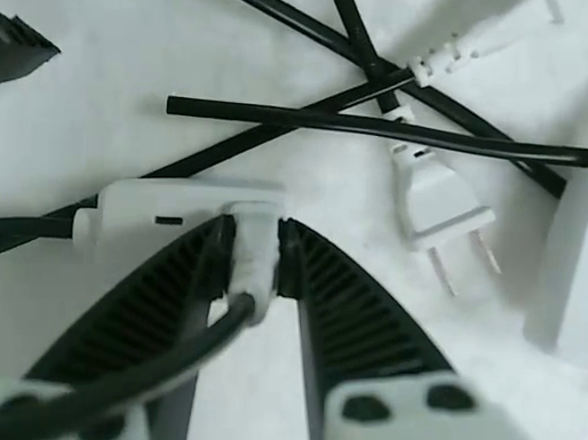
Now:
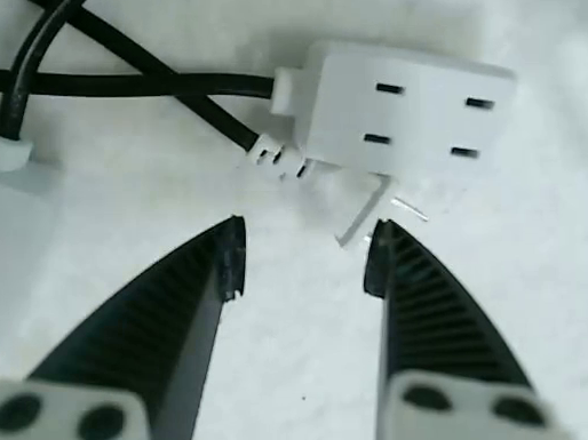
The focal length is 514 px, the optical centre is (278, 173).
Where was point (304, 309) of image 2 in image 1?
out of view
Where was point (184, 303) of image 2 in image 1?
on the gripper
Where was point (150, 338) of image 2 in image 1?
on the gripper
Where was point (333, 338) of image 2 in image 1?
out of view
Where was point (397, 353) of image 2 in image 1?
on the gripper
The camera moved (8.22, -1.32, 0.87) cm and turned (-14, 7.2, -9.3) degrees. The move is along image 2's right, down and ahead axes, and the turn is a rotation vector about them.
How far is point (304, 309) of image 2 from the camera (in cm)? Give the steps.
Same point in image 1: out of view, so can't triangulate
Depth ≈ 15.6 cm
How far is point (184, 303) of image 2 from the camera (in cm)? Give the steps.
Same point in image 1: it moves with the camera, so can't triangulate
Depth ≈ 10.0 cm
